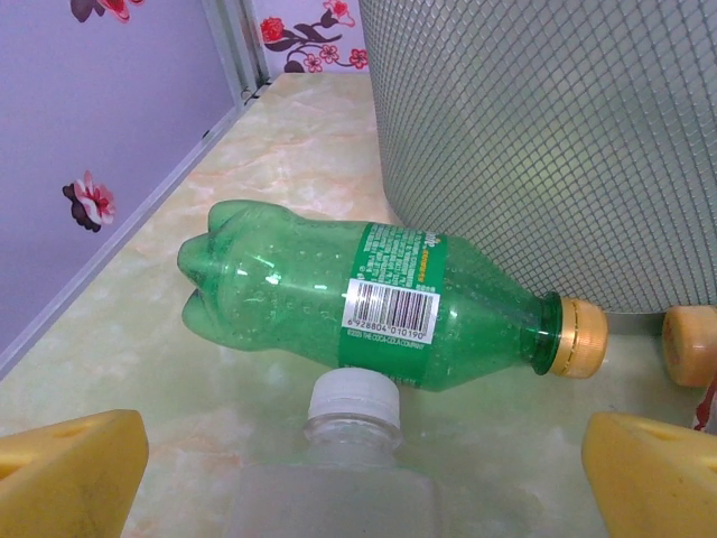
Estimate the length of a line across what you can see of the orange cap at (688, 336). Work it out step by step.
Actual size ~ 3.0 cm
Endpoints: (688, 306), (688, 387)
Apparent size = 387 - 306 = 81 px
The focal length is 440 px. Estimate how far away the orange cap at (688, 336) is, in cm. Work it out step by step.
Distance from the camera = focal length * actual size / apparent size = 440 * 3.0 / 81 = 16.3 cm
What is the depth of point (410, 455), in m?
0.16
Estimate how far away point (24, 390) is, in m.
0.20
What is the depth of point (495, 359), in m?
0.16
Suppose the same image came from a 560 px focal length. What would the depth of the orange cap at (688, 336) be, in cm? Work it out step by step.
Distance from the camera = focal length * actual size / apparent size = 560 * 3.0 / 81 = 20.7 cm
